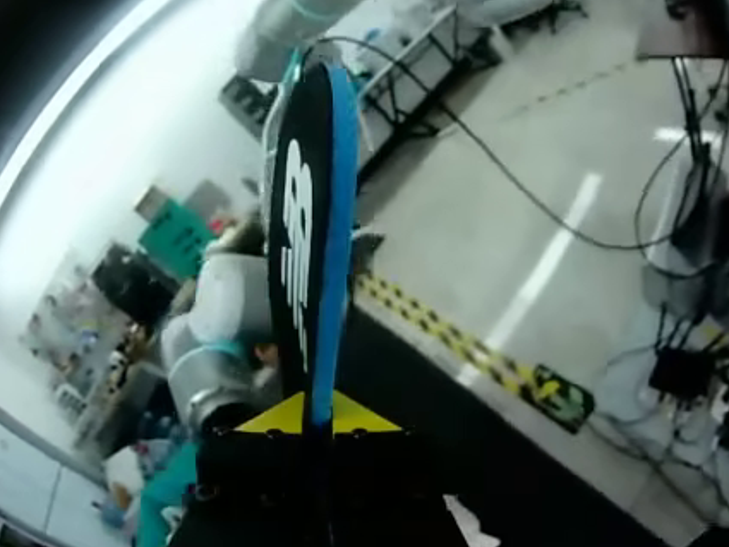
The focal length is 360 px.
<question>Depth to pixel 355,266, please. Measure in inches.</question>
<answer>99.8 in</answer>
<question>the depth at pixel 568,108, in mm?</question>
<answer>1916 mm</answer>
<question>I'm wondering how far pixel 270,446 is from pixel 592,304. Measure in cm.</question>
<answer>140.4 cm</answer>
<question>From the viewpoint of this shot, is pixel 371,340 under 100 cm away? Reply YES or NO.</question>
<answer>YES</answer>
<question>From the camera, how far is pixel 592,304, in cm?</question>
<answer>116.9 cm</answer>
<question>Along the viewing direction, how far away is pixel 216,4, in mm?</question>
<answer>2254 mm</answer>
